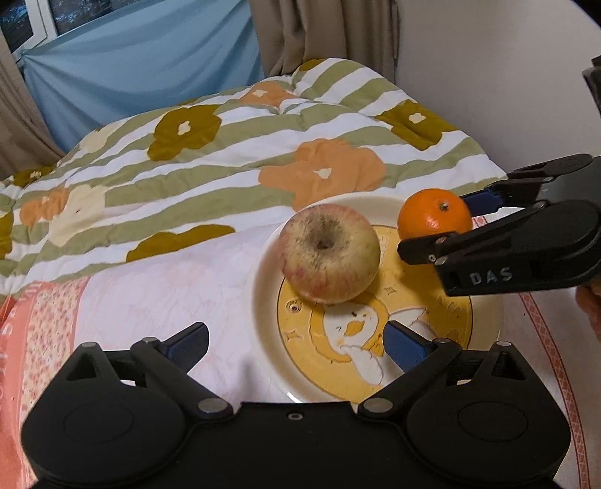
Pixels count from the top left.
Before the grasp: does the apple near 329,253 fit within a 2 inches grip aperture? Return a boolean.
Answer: false
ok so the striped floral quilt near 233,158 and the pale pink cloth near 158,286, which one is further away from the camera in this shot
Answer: the striped floral quilt
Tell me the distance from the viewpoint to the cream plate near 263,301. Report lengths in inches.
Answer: approximately 8.2 inches
